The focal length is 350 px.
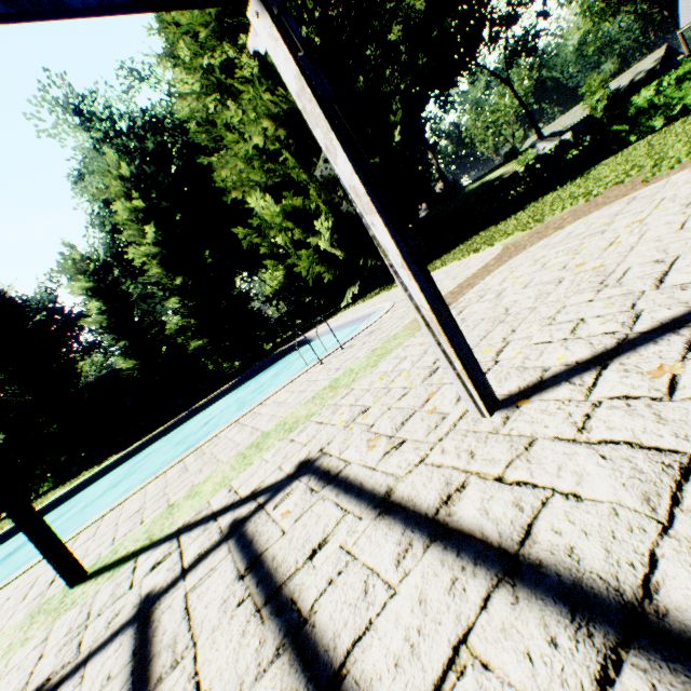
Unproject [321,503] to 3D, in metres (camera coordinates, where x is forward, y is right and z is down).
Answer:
(2.64, -0.19, 1.21)

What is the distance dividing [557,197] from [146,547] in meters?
15.2

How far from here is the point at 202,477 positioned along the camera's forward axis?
5.03m

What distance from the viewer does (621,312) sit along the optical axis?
2.78 meters

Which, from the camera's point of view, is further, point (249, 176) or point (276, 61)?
point (249, 176)

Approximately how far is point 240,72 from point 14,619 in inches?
831

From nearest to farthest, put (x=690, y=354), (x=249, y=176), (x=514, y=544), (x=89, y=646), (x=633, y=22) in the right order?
1. (x=514, y=544)
2. (x=690, y=354)
3. (x=89, y=646)
4. (x=249, y=176)
5. (x=633, y=22)

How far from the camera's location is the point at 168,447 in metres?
15.6

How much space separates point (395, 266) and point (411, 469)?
4.61 ft

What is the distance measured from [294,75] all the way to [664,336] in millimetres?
2846

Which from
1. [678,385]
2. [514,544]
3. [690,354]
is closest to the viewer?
[514,544]

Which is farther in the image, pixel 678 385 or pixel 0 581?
pixel 0 581

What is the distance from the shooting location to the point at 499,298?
16.5 ft

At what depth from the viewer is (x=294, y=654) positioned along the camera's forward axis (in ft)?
5.24

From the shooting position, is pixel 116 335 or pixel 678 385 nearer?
pixel 678 385

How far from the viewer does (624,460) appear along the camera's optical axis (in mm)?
1575

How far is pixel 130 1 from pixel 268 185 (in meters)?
20.7

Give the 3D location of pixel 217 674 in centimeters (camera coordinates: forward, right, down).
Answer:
(173, -64, 165)

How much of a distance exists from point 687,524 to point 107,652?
3.45 meters

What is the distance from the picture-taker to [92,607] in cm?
317

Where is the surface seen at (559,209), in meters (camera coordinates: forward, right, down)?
(9.66, 5.99, -3.79)

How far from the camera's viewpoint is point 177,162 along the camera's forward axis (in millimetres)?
36031

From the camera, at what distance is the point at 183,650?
2.02 m
